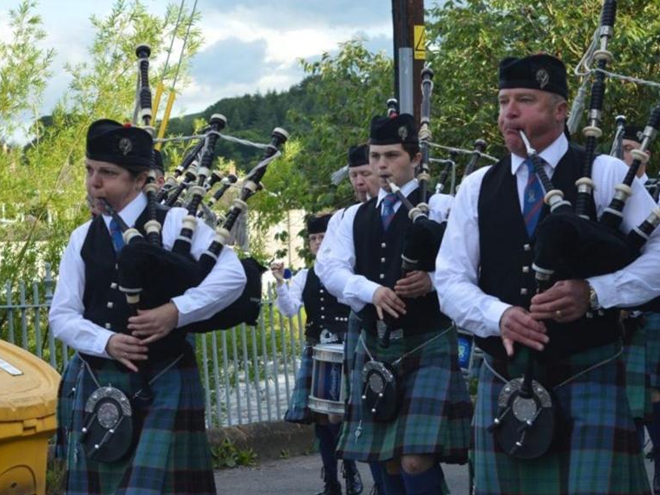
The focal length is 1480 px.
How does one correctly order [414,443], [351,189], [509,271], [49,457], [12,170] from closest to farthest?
[509,271] < [414,443] < [49,457] < [12,170] < [351,189]

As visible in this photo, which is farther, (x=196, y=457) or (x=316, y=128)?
(x=316, y=128)

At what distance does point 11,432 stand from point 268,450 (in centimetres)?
270

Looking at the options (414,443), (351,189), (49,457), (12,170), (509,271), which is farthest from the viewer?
(351,189)

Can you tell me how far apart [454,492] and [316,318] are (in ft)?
4.08

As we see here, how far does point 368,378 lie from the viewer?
6174 millimetres

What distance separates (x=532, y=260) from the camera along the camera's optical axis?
414 cm

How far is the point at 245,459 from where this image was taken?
9.48m

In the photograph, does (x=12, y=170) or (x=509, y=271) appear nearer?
(x=509, y=271)

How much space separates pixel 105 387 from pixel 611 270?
170 cm

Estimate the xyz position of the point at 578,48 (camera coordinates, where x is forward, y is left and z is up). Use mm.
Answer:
(13527, -2270, 1817)

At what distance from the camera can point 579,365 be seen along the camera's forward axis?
4148mm

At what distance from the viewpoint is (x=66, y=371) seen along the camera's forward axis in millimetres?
5656

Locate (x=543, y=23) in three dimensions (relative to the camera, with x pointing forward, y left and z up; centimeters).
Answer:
(1382, -199, 209)

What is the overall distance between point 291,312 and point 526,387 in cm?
546

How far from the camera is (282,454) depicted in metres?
9.86

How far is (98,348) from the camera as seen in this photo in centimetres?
467

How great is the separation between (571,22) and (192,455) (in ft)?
31.3

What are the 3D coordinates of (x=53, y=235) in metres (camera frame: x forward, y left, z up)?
(10.66, 1.98, 0.09)

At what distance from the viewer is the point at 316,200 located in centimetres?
1555

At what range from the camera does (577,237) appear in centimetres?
393

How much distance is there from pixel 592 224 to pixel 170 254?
1.36 metres

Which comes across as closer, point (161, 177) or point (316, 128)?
point (161, 177)
